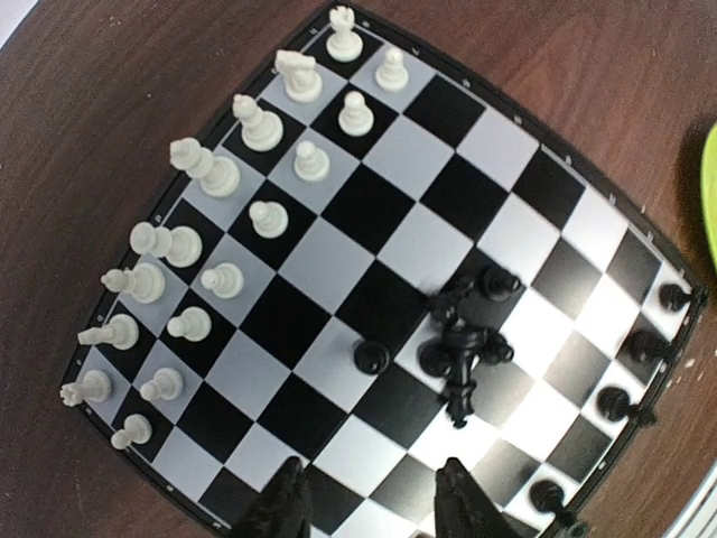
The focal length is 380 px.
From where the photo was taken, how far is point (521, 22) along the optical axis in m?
0.19

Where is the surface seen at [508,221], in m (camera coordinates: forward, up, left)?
(0.166, 0.027, -0.064)

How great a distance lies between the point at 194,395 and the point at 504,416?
0.15 meters

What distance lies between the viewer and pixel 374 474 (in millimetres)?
161

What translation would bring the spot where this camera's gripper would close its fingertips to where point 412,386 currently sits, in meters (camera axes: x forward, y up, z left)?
(0.070, 0.006, -0.018)

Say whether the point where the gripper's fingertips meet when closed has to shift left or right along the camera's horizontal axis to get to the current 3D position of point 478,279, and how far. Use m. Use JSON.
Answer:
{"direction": "right", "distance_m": 0.048}

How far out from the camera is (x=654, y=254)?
165 millimetres

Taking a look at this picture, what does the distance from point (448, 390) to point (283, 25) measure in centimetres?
22.2

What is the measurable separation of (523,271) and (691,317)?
0.390ft

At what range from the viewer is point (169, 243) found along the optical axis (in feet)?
0.46

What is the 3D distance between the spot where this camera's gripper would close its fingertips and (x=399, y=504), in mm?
88

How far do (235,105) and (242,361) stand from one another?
11.1 centimetres

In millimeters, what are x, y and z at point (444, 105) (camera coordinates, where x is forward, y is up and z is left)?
(168, 85, -37)

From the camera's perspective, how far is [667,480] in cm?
17.5

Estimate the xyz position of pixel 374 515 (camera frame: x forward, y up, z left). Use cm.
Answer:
(16.0, -11.5, -0.3)

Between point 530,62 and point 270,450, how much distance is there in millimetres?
255

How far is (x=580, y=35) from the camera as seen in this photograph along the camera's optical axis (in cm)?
18.7

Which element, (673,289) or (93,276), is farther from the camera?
(93,276)

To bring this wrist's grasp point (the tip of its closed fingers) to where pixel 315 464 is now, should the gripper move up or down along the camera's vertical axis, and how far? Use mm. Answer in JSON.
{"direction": "down", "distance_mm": 33}

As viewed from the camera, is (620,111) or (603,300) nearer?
(603,300)

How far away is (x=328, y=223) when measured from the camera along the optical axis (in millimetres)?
166

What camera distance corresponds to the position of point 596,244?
16.5 cm

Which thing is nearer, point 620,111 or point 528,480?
point 528,480

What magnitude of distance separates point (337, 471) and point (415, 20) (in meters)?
0.25

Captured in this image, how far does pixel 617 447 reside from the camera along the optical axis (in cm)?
16.0
